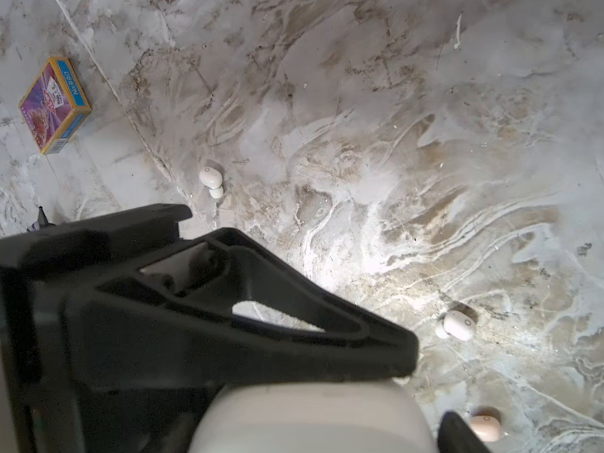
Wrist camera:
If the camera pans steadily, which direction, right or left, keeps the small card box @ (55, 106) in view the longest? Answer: Left.
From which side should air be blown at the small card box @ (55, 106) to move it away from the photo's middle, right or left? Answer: Right.
